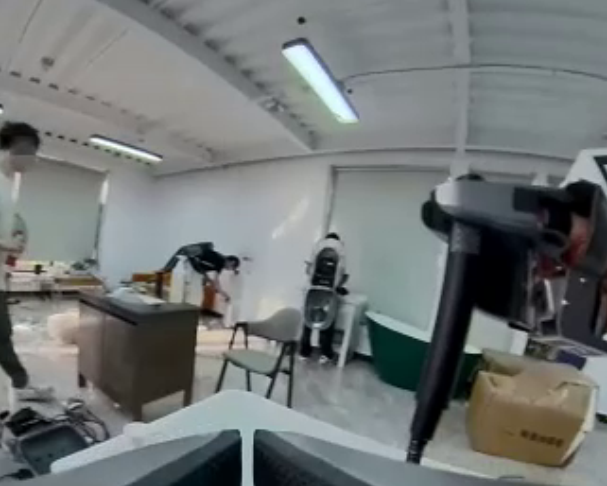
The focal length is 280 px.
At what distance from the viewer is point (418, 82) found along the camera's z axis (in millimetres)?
2601

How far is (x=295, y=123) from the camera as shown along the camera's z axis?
369.7 cm

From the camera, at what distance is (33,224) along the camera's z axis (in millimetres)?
3667

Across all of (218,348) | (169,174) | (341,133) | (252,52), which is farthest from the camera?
(169,174)

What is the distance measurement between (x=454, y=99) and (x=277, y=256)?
298.2cm

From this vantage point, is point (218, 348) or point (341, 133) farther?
point (341, 133)

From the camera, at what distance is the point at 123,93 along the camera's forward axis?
2.97 meters

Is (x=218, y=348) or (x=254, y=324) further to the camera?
(x=218, y=348)

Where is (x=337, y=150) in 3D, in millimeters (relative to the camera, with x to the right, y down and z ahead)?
(485, -1279, 4005)

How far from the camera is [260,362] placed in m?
1.74

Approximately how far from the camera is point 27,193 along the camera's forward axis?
140.06 inches

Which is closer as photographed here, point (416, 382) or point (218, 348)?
point (416, 382)

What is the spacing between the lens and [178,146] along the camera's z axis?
435.9 cm

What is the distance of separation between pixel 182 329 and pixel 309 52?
209.6cm

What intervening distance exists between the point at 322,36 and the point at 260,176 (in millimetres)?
2687

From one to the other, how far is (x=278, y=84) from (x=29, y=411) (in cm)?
349.7

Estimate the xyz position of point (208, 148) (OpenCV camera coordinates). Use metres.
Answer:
(-1.615, -1.720, 4.855)

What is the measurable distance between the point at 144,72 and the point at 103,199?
310.4cm

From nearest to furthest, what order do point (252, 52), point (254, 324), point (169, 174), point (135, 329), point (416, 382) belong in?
point (135, 329) → point (254, 324) → point (252, 52) → point (416, 382) → point (169, 174)

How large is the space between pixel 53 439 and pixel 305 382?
7.159ft

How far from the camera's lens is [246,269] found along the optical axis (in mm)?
4455

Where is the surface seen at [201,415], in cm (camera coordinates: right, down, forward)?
(-33.8, 59.4, 83.1)

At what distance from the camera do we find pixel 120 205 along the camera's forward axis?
482.3 centimetres
